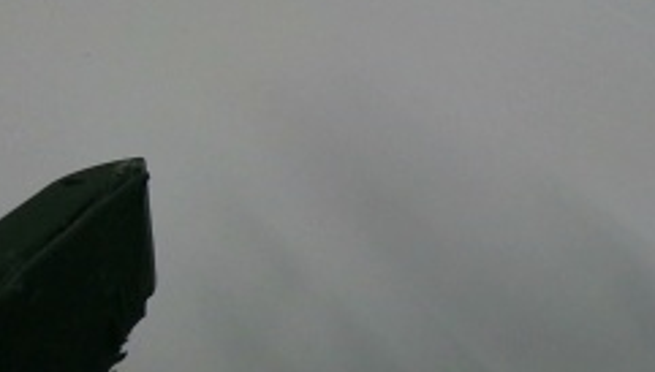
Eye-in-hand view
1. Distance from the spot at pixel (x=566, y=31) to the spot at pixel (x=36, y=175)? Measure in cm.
17.7 centimeters
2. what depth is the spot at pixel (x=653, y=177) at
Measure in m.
0.163 meters
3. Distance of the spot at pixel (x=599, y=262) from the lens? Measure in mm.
150 millimeters
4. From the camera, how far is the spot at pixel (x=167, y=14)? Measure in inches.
8.5 inches
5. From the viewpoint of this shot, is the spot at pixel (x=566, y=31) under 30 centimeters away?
yes
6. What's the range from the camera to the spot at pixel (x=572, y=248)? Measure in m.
0.152 meters
